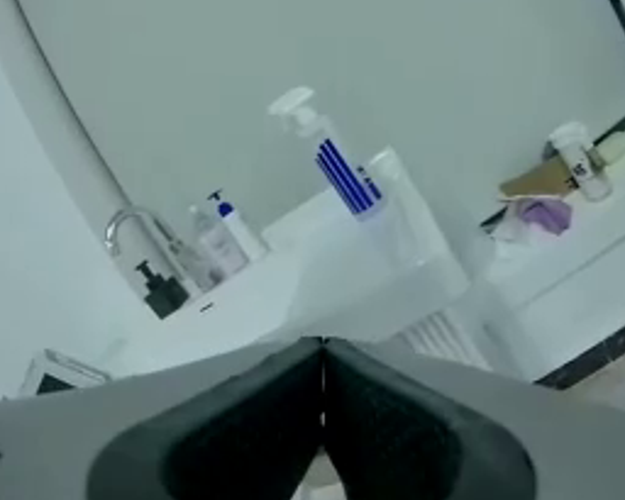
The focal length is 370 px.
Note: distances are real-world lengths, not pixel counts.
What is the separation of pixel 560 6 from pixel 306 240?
0.897 metres

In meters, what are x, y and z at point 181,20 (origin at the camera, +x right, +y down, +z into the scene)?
(-0.369, -0.606, 0.846)

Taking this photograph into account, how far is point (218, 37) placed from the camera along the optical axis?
85.5cm

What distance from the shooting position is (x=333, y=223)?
736 millimetres

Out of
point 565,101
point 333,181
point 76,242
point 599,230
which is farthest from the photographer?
point 76,242

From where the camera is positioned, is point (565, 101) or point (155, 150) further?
point (155, 150)

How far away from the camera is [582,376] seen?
2.776 feet

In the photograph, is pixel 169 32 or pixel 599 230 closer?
pixel 599 230

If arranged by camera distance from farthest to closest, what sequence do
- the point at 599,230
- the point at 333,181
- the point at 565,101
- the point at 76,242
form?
the point at 76,242 > the point at 565,101 > the point at 599,230 > the point at 333,181

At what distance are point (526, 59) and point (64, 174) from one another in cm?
128.4

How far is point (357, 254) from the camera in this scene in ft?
1.554

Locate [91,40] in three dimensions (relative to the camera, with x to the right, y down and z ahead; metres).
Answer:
(-0.681, -0.594, 0.898)

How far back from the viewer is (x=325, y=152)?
56.0cm

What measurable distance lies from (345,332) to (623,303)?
2.876 ft

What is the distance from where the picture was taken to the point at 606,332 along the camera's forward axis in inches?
31.78

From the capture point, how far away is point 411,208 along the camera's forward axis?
425 mm

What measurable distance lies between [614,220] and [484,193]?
33.6 centimetres

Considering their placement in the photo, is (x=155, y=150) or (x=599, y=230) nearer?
(x=599, y=230)

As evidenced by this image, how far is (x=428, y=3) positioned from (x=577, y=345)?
953 millimetres

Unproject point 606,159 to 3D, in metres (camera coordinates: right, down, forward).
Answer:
(0.791, -0.203, 0.806)

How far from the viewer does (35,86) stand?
0.894 m

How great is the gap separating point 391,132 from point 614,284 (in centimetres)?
67.9

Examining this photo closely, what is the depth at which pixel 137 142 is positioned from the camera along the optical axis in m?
1.001
